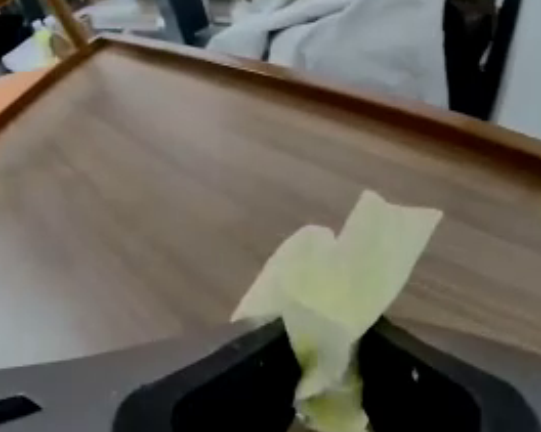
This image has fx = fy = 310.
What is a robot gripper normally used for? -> Grasping and moving objects
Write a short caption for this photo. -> Gripper above a wood-grain surface
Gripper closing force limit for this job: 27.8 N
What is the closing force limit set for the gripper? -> The gripper's closing force limit is 27.8 N.
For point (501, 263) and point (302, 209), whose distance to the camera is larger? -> Point (302, 209).
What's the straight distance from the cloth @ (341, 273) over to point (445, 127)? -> 100 mm.
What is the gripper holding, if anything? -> The gripper is holding a crumpled, pale yellow-green piece of thin material.
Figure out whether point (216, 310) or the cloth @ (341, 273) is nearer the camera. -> The cloth @ (341, 273).
